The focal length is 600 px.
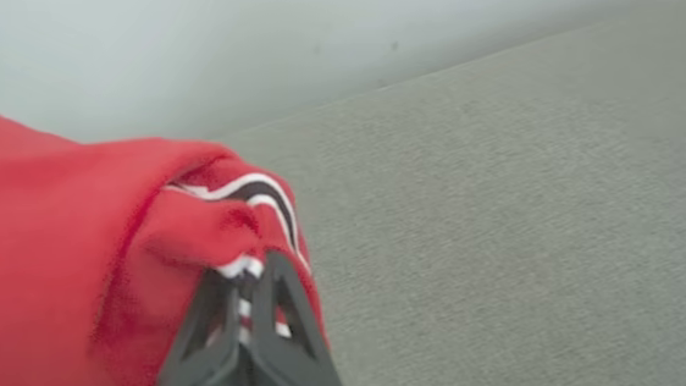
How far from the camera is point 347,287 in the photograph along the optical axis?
32.8 cm

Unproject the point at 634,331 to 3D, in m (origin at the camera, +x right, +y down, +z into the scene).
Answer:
(0.147, 0.072, 0.333)

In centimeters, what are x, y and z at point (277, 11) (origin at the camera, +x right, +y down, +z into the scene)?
(-5.8, -15.6, 51.2)

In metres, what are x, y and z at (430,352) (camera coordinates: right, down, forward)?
(0.042, 0.080, 0.309)

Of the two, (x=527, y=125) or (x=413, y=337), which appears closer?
(x=413, y=337)

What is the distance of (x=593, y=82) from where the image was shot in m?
0.474

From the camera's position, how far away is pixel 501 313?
0.329 m

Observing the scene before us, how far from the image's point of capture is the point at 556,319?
1.085 ft

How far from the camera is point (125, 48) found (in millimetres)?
460

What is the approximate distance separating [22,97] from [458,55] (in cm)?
45.2

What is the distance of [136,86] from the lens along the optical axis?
0.492 m

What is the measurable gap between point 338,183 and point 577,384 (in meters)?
0.169

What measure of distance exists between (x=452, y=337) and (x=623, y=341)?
0.087 meters

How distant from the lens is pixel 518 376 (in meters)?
0.307

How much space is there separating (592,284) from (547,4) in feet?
1.419

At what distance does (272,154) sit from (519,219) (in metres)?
0.157

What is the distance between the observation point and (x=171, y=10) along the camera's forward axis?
45.6cm

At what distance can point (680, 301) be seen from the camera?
34.9cm

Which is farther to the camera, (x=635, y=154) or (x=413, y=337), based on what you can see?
(x=635, y=154)

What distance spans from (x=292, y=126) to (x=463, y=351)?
0.194 metres
